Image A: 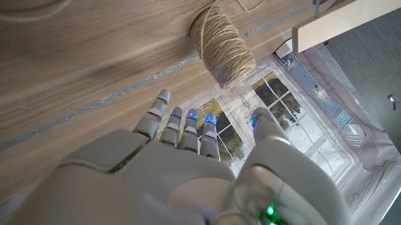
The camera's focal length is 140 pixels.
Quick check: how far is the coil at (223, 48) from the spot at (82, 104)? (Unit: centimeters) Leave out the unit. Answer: 23.7
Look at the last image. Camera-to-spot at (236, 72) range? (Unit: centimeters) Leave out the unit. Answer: 20.1
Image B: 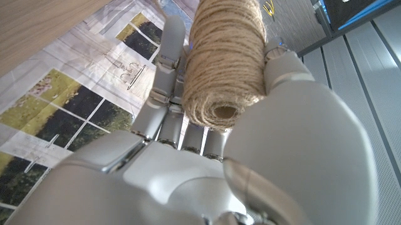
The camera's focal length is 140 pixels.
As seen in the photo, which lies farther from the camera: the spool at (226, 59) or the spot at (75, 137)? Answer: spot at (75, 137)
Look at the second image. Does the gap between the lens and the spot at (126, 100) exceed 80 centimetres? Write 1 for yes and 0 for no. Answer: 0
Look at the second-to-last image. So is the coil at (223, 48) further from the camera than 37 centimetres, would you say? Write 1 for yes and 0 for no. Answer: 0
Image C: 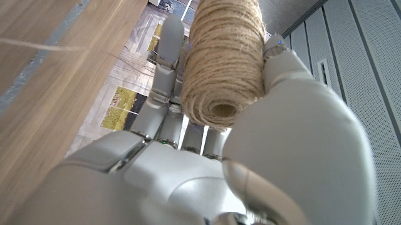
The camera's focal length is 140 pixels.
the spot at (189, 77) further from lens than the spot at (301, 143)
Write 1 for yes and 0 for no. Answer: 1
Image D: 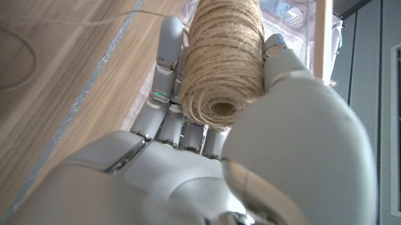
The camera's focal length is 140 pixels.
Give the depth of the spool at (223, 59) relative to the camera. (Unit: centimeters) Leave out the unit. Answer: 8.2
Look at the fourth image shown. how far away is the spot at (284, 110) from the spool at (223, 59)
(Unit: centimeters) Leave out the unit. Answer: 4.5
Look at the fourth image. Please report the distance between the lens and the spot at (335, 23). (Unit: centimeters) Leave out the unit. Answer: 83.3
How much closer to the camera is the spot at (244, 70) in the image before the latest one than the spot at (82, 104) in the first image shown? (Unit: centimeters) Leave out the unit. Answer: 14.4
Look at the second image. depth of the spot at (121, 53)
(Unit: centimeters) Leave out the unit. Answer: 46.4
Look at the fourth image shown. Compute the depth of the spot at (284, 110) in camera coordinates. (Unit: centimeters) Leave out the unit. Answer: 5.4
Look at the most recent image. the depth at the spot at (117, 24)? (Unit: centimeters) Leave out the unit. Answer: 27.0
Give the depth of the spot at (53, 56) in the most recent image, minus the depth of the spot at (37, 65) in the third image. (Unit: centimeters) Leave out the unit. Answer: -5.0
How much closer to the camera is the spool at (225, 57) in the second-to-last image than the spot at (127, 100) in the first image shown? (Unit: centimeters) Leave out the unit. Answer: 21.2
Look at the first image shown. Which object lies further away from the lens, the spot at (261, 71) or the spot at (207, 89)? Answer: spot at (261, 71)
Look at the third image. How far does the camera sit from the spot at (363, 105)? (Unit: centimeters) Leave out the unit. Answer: 103.3
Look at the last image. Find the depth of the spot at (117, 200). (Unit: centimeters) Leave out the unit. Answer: 4.9
